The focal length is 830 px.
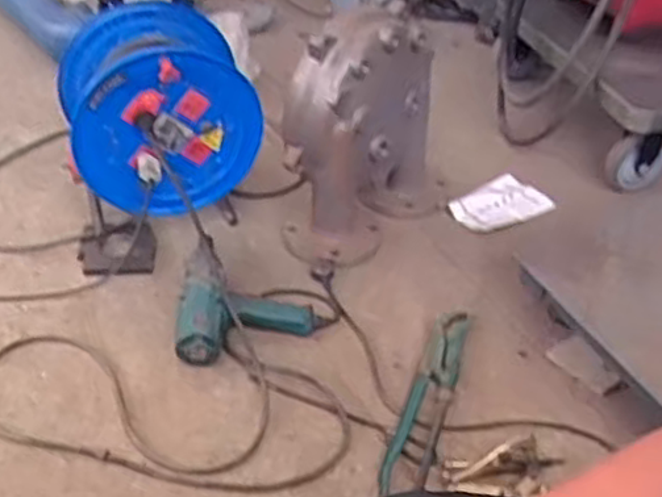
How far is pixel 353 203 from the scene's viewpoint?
1.440 metres

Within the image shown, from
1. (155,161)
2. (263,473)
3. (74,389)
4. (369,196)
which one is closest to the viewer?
(263,473)

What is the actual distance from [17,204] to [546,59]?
118.4 cm

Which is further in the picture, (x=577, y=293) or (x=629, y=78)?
(x=629, y=78)

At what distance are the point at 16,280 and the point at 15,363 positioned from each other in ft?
0.602

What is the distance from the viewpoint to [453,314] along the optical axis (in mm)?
1299

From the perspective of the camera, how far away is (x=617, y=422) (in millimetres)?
1152

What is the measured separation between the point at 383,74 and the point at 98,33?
18.28 inches

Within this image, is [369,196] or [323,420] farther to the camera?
[369,196]

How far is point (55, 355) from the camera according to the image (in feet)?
3.979

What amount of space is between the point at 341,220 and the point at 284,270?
0.446 feet

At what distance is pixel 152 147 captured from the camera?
1.312m

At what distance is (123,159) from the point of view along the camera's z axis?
4.287ft

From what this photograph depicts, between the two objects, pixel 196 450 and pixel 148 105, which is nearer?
pixel 196 450

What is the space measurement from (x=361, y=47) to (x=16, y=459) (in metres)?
0.768

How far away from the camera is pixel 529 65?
75.53 inches

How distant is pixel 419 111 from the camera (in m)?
1.425

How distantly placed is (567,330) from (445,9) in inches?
51.52

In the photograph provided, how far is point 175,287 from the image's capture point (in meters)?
1.292

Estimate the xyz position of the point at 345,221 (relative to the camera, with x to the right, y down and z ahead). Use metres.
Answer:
(0.025, -0.046, 1.450)

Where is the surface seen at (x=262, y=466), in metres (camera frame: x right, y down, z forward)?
(-0.088, 0.281, 1.063)

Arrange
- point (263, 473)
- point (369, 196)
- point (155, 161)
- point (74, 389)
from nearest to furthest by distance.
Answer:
1. point (263, 473)
2. point (74, 389)
3. point (155, 161)
4. point (369, 196)

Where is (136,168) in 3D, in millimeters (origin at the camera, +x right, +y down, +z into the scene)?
(-308, -125, 1316)
